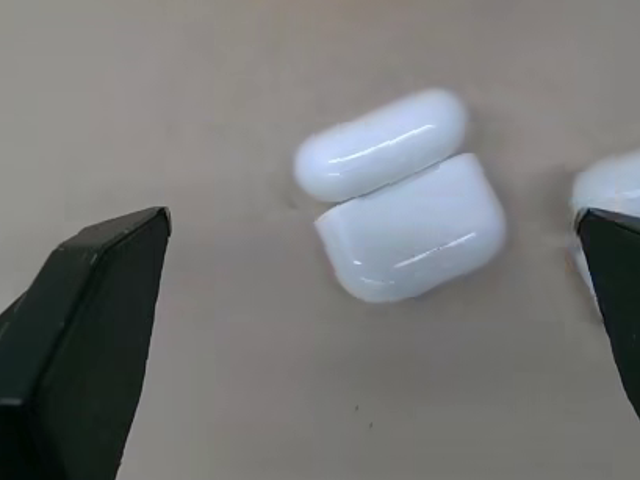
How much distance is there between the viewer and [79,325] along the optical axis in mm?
66

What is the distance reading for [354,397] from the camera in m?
0.155

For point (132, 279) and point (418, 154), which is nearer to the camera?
point (132, 279)

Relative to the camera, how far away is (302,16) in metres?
0.190

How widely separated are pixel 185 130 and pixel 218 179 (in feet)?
0.065

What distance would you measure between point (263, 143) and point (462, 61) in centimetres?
6.5

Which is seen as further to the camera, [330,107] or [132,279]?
[330,107]

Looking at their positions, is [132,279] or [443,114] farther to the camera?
[443,114]

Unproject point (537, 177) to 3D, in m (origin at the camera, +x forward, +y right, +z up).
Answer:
(0.172, 0.061, 0.018)

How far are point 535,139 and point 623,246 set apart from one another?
0.298 feet

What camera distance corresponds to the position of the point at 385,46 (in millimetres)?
186

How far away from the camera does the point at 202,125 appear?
18.5 cm

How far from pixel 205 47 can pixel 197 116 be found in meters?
0.024

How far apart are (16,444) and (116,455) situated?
0.019 meters

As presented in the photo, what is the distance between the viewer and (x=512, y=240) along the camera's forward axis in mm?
168

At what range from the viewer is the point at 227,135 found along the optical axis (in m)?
0.184

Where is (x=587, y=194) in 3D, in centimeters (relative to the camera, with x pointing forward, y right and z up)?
(15.8, 6.9, 1.2)

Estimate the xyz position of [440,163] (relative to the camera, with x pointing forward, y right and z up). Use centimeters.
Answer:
(16.4, 3.2, 2.1)

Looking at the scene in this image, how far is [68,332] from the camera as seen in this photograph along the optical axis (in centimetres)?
6.4

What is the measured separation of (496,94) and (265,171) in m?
0.072

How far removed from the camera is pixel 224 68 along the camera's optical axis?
0.189 m
